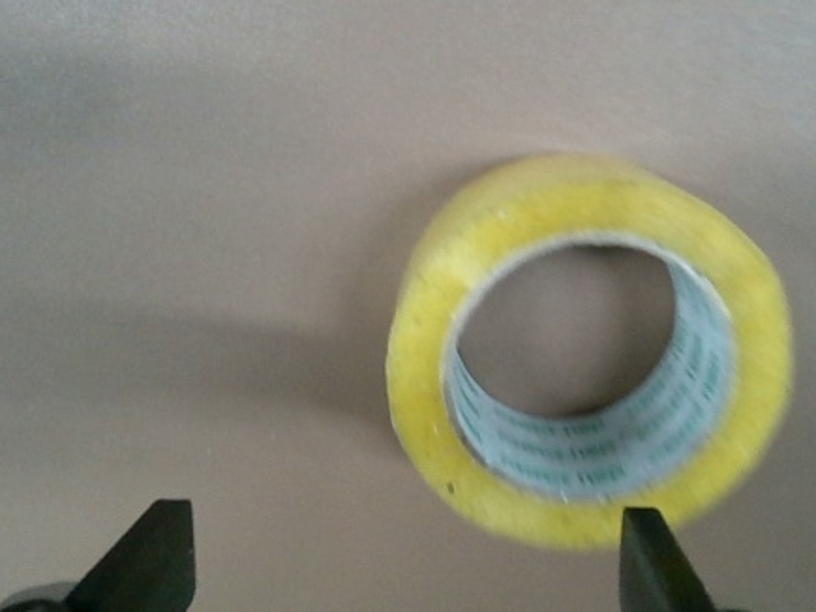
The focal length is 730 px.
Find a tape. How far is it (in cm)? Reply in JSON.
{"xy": [550, 483], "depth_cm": 21.6}
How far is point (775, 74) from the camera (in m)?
0.220
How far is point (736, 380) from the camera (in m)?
0.199
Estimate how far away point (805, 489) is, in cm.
26.0
